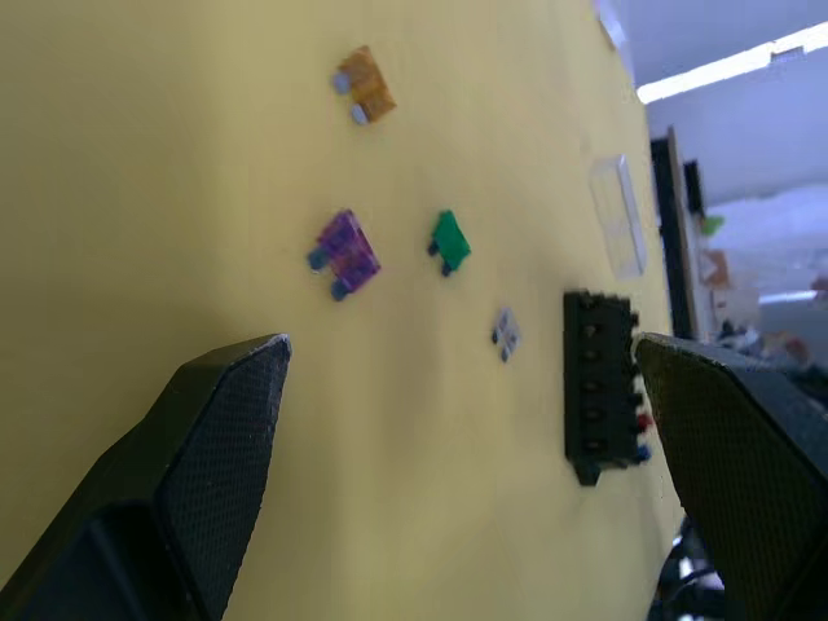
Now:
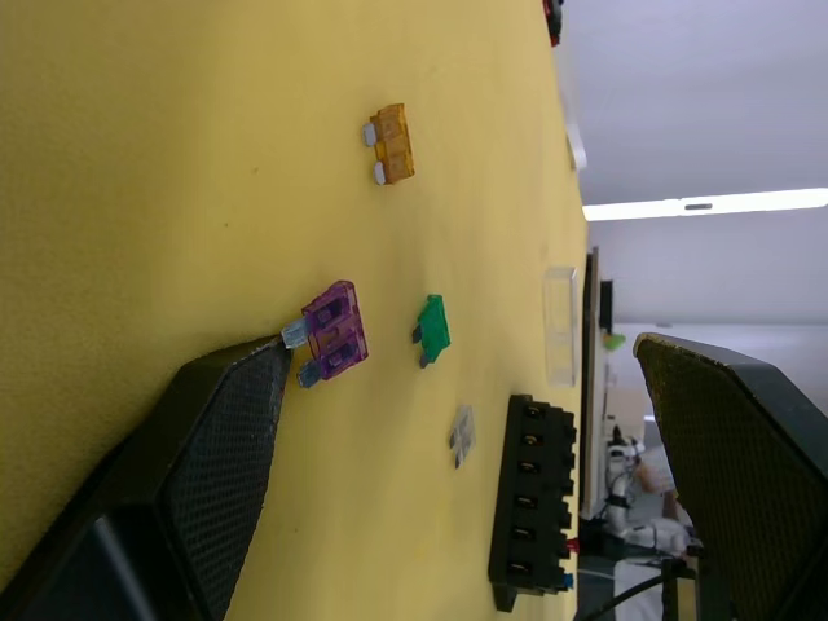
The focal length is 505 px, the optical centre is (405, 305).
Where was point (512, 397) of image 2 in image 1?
[567, 294]
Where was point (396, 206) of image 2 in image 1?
[385, 138]
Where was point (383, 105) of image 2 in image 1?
[348, 52]
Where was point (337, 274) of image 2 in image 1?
[338, 204]
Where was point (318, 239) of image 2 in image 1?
[311, 182]
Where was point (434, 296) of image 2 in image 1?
[444, 212]
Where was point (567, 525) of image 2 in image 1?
[639, 402]
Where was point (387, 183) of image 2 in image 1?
[369, 120]
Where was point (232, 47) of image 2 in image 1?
[194, 45]
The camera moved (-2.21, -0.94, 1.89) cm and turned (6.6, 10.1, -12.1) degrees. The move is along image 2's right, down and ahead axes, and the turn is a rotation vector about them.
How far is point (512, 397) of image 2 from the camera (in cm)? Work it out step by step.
In image 1: (567, 294)
Lens distortion: small
Corrected for the turn = (567, 294) rotated by (-6.6, -10.1, 12.1) degrees = (467, 375)
Parallax in x = 467 − 512 = -45 px
Pixels from centre = 467 − 405 = 62 px
Depth = (focal length × move right − pixels from centre × move ahead) / parallax = (505 × (-2.21) − 62 × 1.89) / (-45) = (-1116.05 − 117.18) / (-45) = -1233.23 / (-45) = 27.4 cm
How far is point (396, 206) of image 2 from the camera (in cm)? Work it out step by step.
In image 1: (385, 138)
Lens distortion: small
Corrected for the turn = (385, 138) rotated by (-6.6, -10.1, 12.1) degrees = (326, 188)
Parallax in x = 326 − 396 = -70 px
Pixels from centre = 326 − 405 = -79 px
Depth = (focal length × move right − pixels from centre × move ahead) / parallax = (505 × (-2.21) − (-79) × 1.89) / (-70) = (-1116.05 − (-149.31)) / (-70) = -966.74 / (-70) = 13.8 cm
